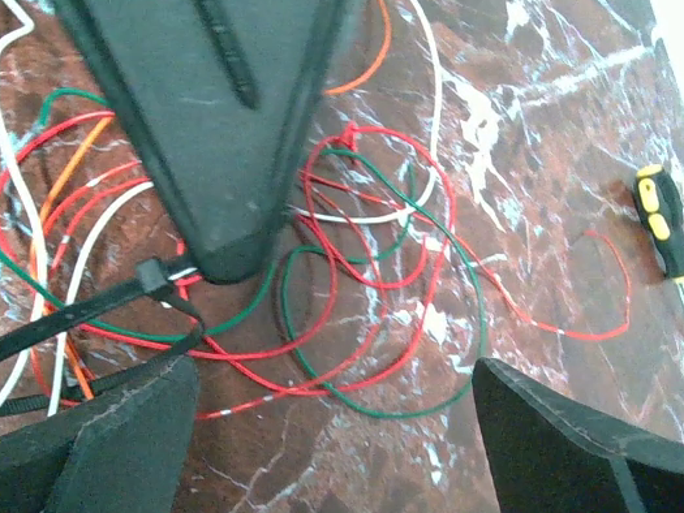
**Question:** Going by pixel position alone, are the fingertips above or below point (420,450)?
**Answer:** above

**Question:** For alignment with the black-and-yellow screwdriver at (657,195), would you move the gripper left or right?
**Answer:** right

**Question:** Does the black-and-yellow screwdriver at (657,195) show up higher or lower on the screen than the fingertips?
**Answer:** higher

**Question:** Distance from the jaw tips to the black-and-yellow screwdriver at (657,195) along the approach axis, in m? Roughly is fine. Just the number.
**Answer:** 0.20

